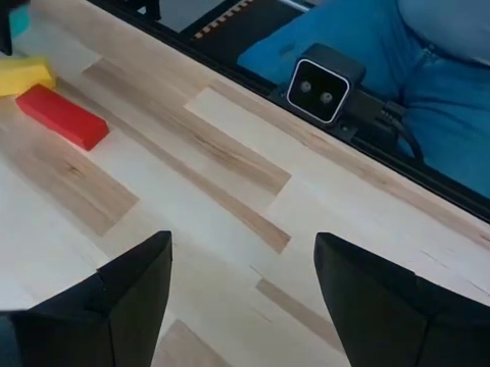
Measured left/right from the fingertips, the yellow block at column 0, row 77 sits 18.9 centimetres left.
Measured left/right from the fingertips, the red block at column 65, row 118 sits 12.5 centimetres left.
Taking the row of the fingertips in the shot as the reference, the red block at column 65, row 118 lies above it.
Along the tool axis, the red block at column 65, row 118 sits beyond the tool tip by 16.1 centimetres.
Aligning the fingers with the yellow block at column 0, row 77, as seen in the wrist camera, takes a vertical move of 4.8 centimetres up.
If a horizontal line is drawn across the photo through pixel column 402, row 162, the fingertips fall below it.
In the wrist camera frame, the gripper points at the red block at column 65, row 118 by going up.
